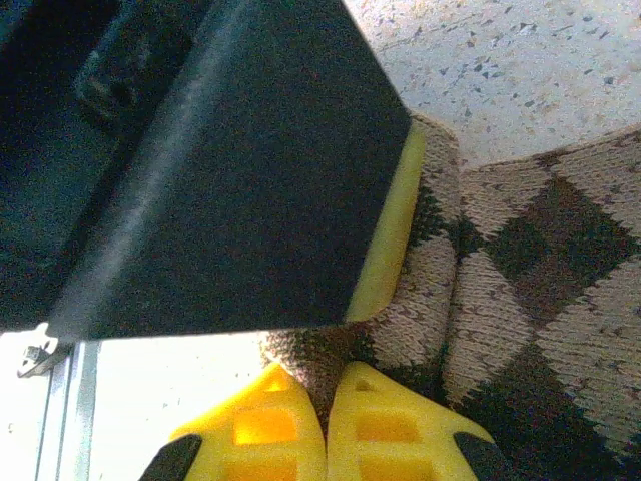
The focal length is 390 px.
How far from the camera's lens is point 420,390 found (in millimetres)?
95

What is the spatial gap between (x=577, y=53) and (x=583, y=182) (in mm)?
38

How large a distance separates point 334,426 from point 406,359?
0.036 metres

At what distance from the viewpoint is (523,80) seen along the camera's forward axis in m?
0.111

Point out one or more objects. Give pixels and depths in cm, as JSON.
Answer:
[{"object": "argyle sock", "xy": [561, 261], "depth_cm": 9.2}]

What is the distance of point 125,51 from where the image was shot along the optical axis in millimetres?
46

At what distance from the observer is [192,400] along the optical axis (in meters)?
0.162

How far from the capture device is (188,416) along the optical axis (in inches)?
6.34

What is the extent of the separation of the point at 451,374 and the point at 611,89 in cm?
8.1

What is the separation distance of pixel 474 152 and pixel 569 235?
0.036 meters

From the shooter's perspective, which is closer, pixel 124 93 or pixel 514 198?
pixel 124 93

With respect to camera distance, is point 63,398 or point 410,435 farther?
point 63,398

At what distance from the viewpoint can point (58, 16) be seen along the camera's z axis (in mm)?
45

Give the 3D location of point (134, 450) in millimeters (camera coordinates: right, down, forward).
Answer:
(-86, 94, 178)

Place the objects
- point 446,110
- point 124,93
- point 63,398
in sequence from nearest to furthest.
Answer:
point 124,93
point 446,110
point 63,398

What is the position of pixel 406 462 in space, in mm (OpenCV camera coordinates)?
(13, 33, 59)

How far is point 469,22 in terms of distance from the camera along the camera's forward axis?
0.128 m

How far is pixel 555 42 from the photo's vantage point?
108 millimetres
